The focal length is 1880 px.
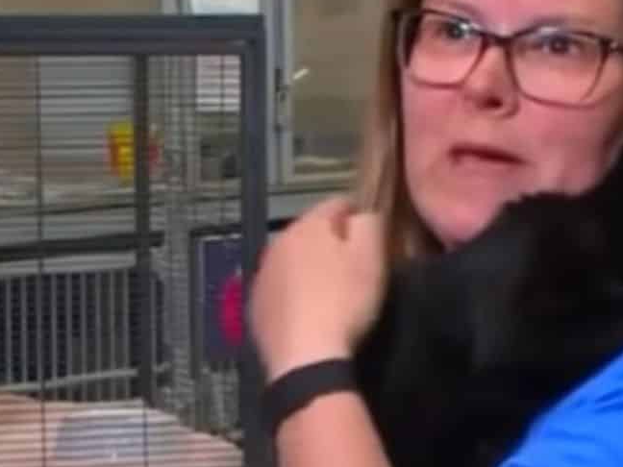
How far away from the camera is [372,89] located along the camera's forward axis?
130 centimetres

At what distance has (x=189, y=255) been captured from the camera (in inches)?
93.3

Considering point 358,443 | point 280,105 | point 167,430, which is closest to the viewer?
point 358,443

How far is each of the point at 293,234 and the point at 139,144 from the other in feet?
3.97

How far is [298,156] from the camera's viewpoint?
2.99 metres

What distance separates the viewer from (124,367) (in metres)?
2.34

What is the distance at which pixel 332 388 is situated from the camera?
3.27 feet

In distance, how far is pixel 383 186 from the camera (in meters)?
1.23

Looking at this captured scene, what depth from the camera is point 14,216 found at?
91.4 inches

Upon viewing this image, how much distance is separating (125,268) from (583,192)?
53.1 inches

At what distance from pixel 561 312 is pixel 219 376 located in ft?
4.45

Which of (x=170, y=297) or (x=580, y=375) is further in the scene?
(x=170, y=297)

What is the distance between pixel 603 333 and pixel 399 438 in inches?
5.3

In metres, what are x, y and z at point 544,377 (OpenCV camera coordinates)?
(0.13, 0.08, 1.00)

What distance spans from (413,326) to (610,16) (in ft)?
0.68

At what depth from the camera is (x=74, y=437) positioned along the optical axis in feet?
7.15

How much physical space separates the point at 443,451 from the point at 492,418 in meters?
0.03

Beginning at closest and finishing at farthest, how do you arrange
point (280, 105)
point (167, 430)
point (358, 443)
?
point (358, 443) → point (167, 430) → point (280, 105)

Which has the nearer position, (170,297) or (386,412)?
(386,412)

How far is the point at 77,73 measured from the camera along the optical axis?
2351mm

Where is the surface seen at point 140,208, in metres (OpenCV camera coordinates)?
(-0.21, -0.03, 2.36)

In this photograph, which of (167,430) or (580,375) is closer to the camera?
(580,375)

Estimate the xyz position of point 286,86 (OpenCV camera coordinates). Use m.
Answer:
(-0.04, -0.23, 2.94)
